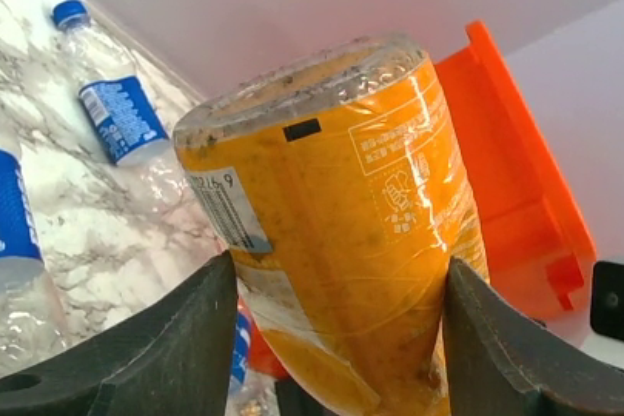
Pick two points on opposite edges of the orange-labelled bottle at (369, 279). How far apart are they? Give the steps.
Real size ≈ 6.0 cm
Opposite edges: (259, 328), (480, 231)
Apparent size = √((480 - 259)² + (328 - 231)²) = 241 px
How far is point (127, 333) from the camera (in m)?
0.095
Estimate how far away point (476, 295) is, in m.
0.115
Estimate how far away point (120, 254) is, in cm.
53.9
